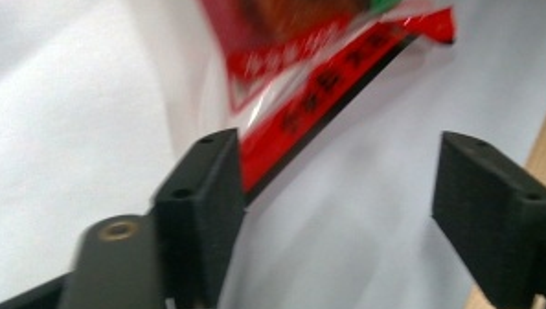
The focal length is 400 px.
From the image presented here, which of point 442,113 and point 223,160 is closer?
point 223,160

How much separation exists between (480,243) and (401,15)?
0.113 meters

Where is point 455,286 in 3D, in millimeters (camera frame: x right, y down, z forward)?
(55, 40, 114)

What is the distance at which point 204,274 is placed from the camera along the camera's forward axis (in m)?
0.077

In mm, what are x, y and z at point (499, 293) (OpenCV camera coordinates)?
(45, 27, 74)

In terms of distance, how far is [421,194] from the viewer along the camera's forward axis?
5.07 inches

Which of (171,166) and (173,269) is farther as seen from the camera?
(171,166)

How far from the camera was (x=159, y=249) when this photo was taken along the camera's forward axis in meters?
0.072

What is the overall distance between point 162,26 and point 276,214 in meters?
0.087

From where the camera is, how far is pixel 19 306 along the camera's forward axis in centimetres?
6.7

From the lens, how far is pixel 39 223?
4.73 inches

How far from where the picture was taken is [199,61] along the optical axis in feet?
0.495

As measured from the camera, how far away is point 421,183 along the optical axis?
131mm

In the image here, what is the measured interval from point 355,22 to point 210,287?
4.40 inches

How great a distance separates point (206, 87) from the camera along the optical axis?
0.145 meters

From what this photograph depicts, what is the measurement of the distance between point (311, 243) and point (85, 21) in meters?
0.118

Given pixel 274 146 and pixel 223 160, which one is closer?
pixel 223 160

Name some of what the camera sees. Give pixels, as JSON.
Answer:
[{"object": "red packet", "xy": [309, 34]}]
